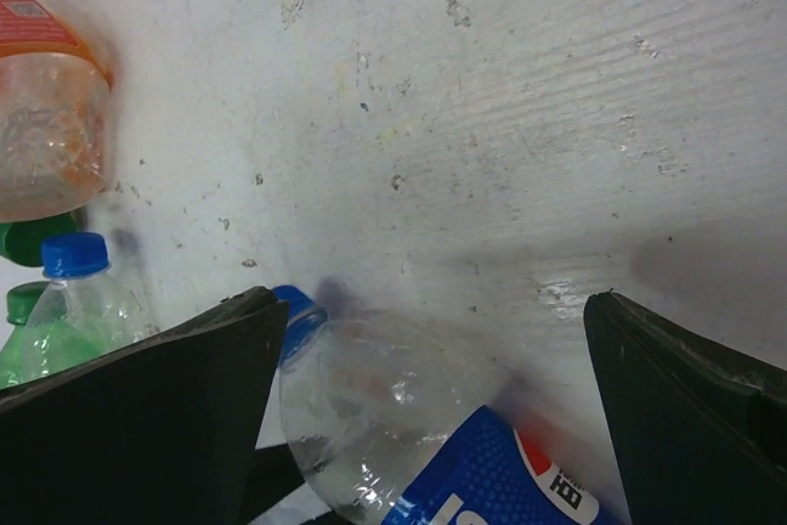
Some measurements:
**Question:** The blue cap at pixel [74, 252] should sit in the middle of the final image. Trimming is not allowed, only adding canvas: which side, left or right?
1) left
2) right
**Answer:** 1

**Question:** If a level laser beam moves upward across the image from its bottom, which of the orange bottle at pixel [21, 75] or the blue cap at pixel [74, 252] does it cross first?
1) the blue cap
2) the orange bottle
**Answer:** 1

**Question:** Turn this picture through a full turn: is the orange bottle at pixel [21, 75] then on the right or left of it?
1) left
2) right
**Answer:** 1

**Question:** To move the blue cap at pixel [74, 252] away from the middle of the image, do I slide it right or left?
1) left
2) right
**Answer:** 1

